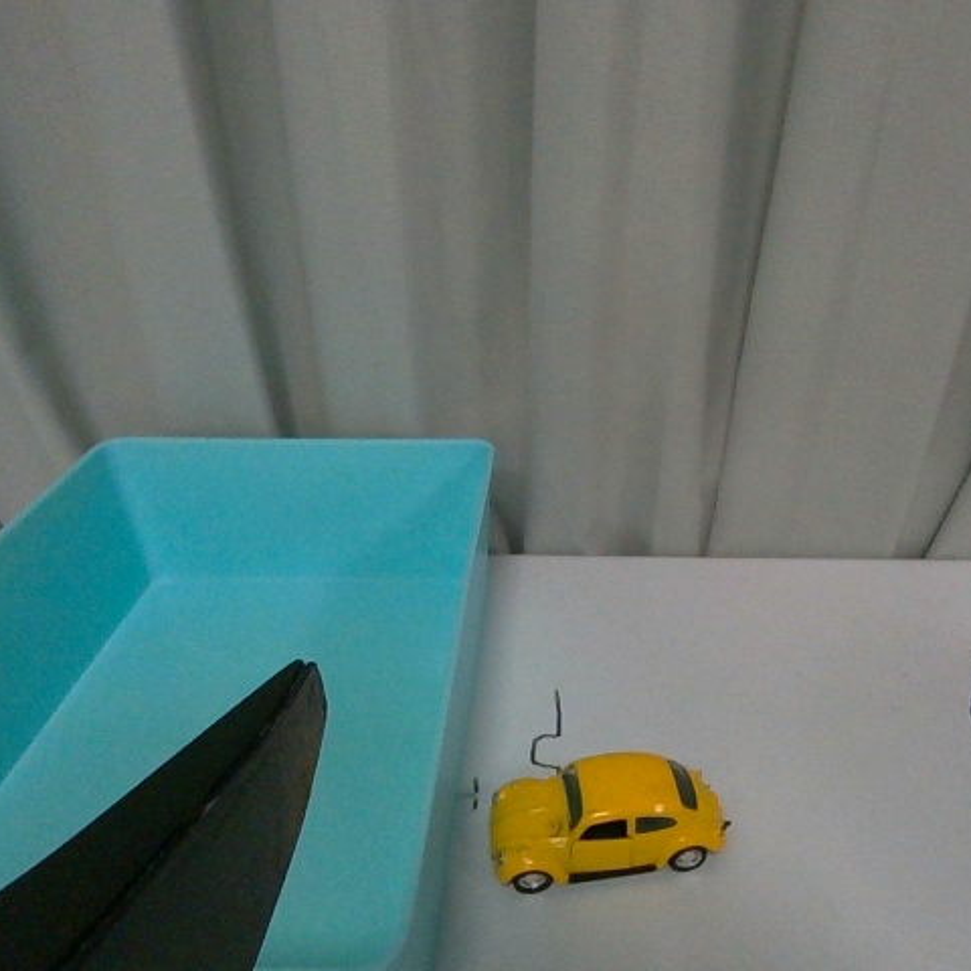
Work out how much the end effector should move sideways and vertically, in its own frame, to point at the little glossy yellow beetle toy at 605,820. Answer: 0.9 centimetres to the right; 21.8 centimetres down.
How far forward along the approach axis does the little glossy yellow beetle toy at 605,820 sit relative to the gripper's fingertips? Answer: Approximately 14.9 centimetres.
